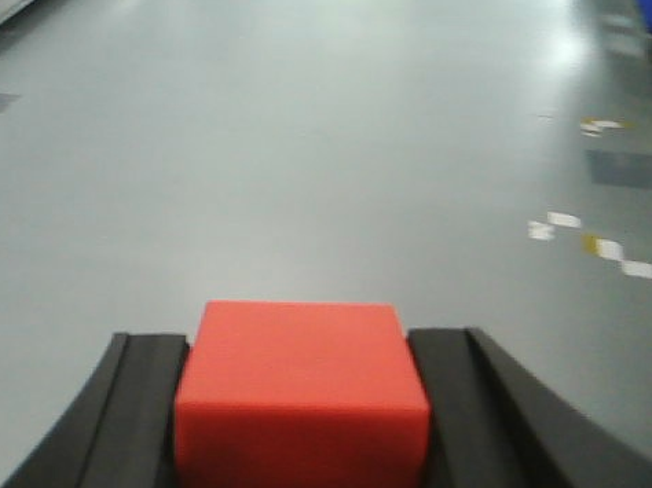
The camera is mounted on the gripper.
the spot at pixel (x=318, y=285) distance to camera ... 1.6 metres
the spot at pixel (x=128, y=215) range from camera ... 1.8 metres
the spot at pixel (x=520, y=6) camera depth ... 2.7 metres
the spot at pixel (x=526, y=28) distance to camera ... 2.5 metres
estimated depth of the spot at pixel (x=322, y=184) ... 1.9 metres
